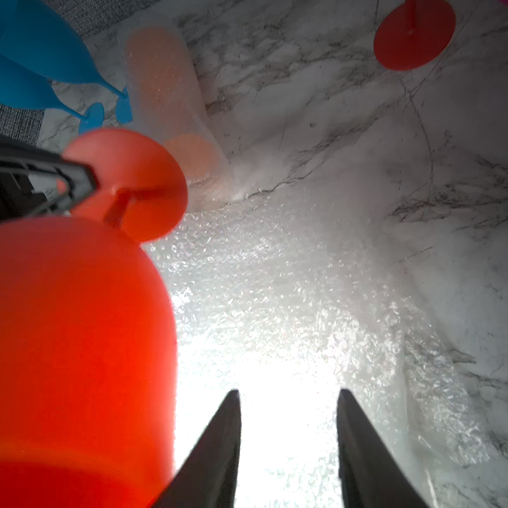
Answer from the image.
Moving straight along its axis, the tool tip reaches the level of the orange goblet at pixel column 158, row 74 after 33.0 centimeters.
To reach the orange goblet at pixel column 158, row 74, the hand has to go left.
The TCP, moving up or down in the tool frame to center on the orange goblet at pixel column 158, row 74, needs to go 10.8 centimeters up.
